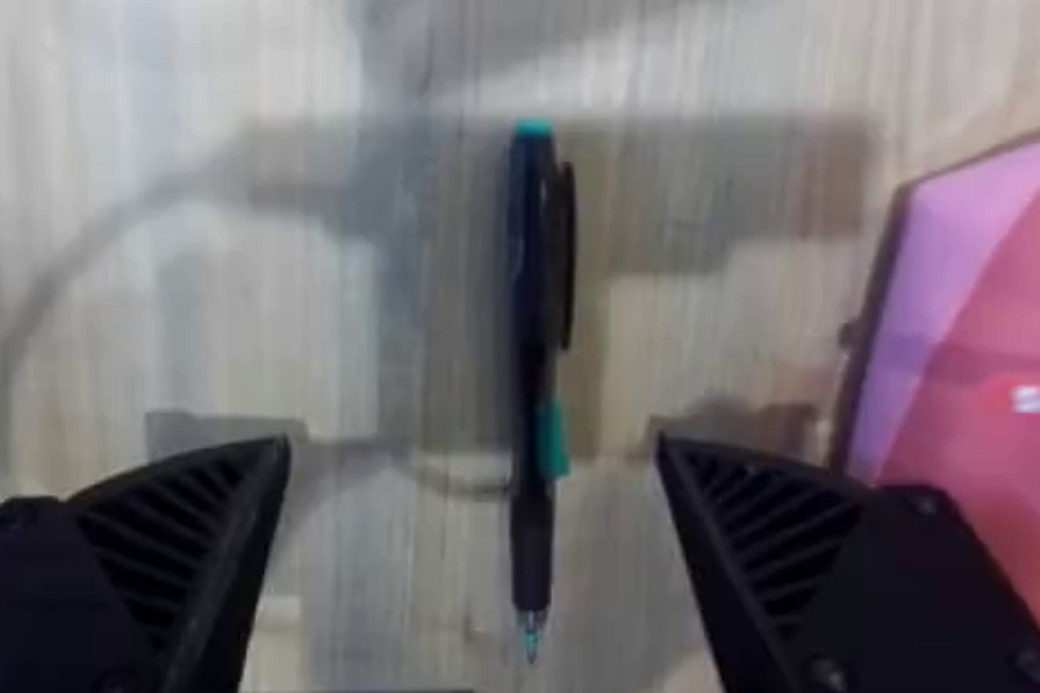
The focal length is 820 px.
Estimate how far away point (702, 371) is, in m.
0.216
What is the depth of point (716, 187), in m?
0.203
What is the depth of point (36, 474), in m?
0.229
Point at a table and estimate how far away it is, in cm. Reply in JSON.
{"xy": [72, 268], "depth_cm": 21.3}
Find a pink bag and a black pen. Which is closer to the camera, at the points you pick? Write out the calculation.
Pink bag: at (991, 315), depth: about 17.0 cm
Black pen: at (534, 384), depth: about 21.1 cm
Comparison: 17.0 < 21.1
Closer to the camera: pink bag
